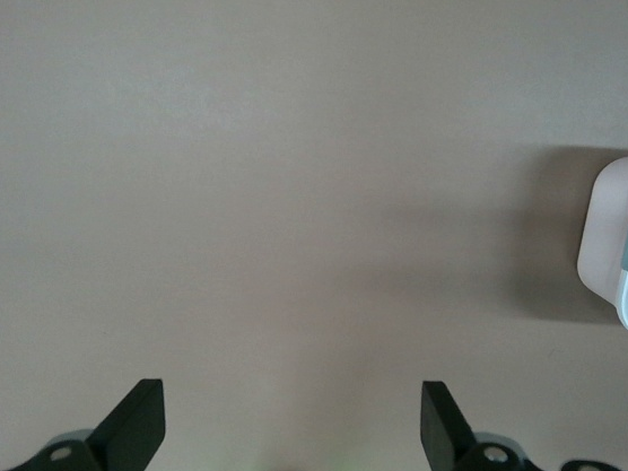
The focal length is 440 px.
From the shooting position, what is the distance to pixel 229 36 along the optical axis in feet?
1.903

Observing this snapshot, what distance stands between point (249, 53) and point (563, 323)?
602mm

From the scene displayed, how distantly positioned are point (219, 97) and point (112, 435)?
1.776 ft

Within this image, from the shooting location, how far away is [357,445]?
699 mm

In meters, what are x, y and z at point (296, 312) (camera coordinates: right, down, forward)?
(-0.026, 0.115, 0.655)

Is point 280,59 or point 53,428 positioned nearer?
point 280,59

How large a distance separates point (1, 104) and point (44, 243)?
19.7cm

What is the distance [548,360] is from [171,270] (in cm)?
59.0

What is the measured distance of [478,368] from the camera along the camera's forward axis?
67.0cm

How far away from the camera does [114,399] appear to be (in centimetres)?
68.7

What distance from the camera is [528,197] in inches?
24.31

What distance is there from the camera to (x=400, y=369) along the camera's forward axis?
2.204 ft

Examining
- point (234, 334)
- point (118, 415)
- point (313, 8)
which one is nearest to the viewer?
point (118, 415)

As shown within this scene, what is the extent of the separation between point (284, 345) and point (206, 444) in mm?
216

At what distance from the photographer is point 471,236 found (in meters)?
0.629

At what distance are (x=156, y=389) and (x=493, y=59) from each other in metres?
0.599

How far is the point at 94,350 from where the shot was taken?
671 mm

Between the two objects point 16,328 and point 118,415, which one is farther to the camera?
point 16,328

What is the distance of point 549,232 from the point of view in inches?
24.69

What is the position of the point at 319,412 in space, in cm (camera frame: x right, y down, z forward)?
(0.8, 28.0, 68.8)

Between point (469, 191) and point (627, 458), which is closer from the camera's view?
point (469, 191)

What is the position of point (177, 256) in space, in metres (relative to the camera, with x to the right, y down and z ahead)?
(-0.198, 0.031, 0.640)

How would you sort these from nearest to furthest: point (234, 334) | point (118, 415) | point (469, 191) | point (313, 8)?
point (118, 415), point (313, 8), point (469, 191), point (234, 334)
